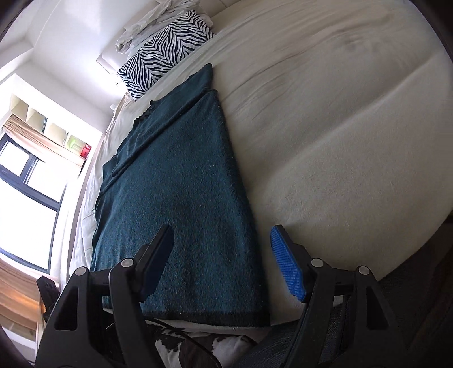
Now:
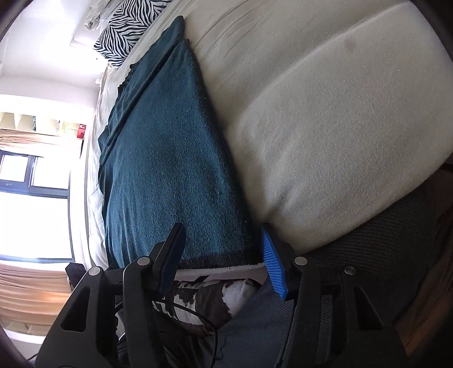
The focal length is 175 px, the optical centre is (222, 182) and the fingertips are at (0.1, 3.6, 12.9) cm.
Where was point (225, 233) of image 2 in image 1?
[236, 294]
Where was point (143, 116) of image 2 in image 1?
[157, 158]
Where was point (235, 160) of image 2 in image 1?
[257, 226]
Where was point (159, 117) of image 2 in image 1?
[176, 164]
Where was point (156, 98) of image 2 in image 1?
[176, 144]
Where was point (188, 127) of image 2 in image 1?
[209, 183]
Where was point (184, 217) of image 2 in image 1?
[192, 272]
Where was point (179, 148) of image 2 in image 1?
[194, 201]
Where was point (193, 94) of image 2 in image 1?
[219, 151]
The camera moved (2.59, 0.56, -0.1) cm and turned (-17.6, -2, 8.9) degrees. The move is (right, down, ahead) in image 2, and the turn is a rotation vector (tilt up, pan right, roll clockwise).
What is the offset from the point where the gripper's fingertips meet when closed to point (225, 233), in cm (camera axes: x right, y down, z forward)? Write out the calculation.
Match in image 1: (236, 294)
Lens distortion: too large to triangulate
Depth by eye ≈ 13.5 cm
Right of the camera ≈ 0.2 cm
Down from the camera ≈ 4.1 cm
Offset = (right, down, depth) - fingertips = (0.2, 4.1, 13.5) - (0.1, 3.6, 12.9) = (0.1, 0.5, 0.6) cm
Would closing now pinch that exact spot? yes
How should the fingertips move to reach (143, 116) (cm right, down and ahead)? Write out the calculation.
Match in image 1: (157, 158)
Lens distortion: too large to triangulate
Depth by eye ≈ 27.7 cm
Right of the camera ≈ -14.3 cm
Down from the camera ≈ -11.9 cm
Offset = (right, down, depth) - fingertips = (-14.3, -11.9, 27.7) - (0.1, 3.6, 12.9) = (-14.4, -15.5, 14.8) cm
Would closing now pinch that exact spot? no
